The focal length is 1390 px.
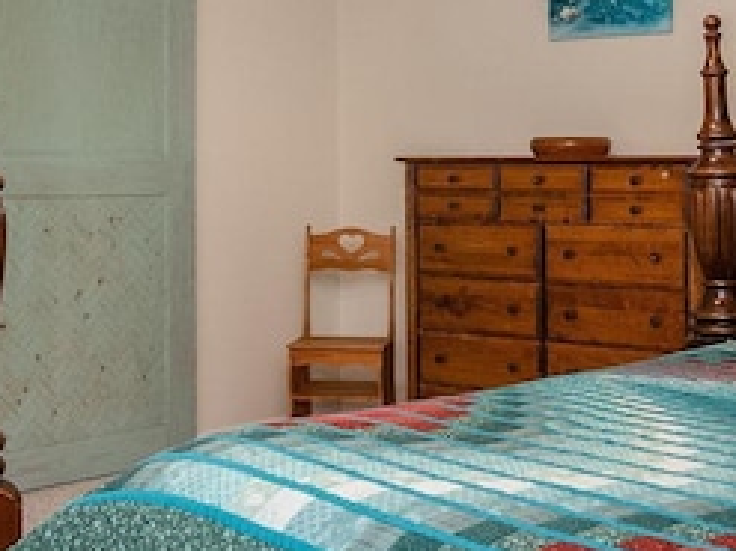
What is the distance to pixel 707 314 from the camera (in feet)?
9.88

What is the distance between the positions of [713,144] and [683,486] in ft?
5.76

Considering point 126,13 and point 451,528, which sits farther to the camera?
point 126,13

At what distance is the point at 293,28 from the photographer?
5.56 meters

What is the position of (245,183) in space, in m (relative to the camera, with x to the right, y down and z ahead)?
(-0.48, -0.36, 5.43)

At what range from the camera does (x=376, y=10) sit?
5613 millimetres

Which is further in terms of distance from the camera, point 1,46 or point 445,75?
point 445,75

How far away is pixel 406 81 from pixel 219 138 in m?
0.80

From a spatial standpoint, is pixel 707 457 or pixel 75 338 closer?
pixel 707 457

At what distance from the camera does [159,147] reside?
510 cm

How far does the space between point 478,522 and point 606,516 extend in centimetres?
12

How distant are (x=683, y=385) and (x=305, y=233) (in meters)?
3.61

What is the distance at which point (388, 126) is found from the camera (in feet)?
18.4

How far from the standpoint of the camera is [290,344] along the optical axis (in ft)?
17.9

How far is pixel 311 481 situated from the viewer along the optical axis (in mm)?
1429

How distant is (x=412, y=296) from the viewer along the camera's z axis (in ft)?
16.8

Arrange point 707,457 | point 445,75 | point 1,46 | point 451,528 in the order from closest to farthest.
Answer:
point 451,528, point 707,457, point 1,46, point 445,75

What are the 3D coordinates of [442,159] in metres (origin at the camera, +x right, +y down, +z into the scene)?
(0.27, -0.43, 5.05)

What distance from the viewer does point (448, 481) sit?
1.44 meters

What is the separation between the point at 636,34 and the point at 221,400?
81.6 inches

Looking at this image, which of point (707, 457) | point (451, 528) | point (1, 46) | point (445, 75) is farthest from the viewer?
point (445, 75)

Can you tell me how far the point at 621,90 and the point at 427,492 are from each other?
3717 mm

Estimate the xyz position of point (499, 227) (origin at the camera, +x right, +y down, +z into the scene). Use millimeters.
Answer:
(456, -168, 4838)
